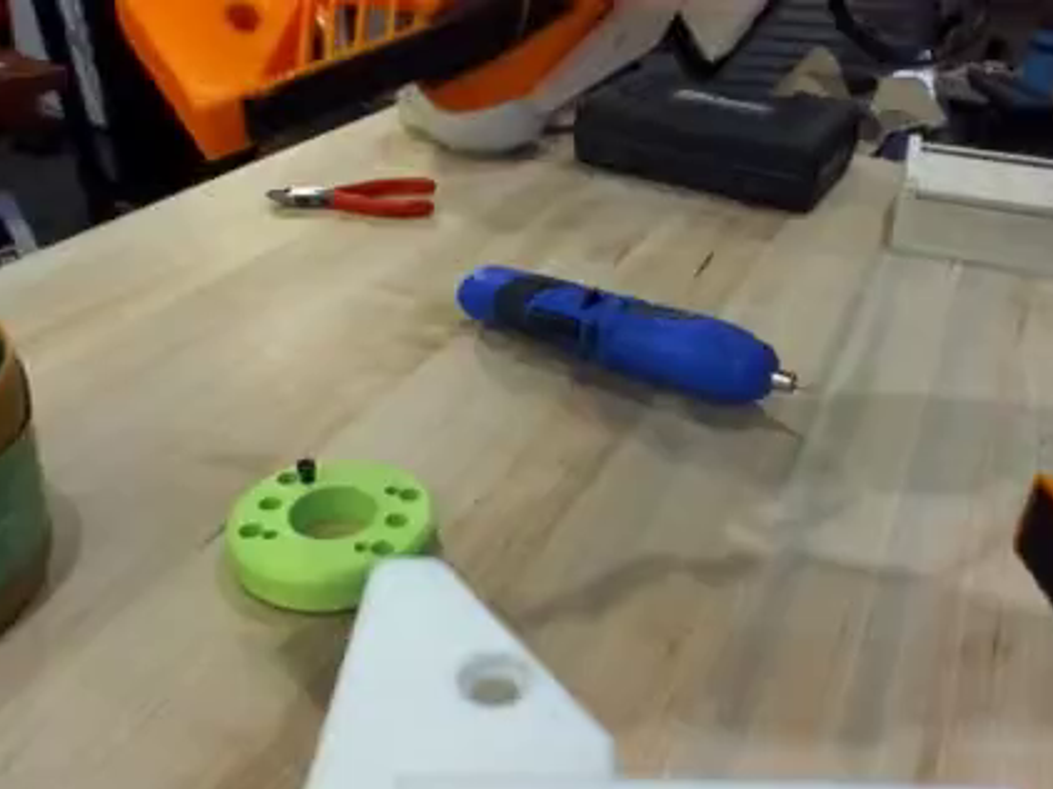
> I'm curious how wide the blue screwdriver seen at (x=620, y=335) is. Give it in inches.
1.7 in.
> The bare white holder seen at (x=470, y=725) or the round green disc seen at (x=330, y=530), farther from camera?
The round green disc.
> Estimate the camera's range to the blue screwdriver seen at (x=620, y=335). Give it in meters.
0.522 m.
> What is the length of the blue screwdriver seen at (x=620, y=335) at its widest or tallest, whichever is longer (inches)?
8.5 in.
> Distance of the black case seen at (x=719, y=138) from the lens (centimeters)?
77.0 cm.
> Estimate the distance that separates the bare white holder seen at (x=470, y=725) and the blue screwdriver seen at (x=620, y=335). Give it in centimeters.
41.8 cm.
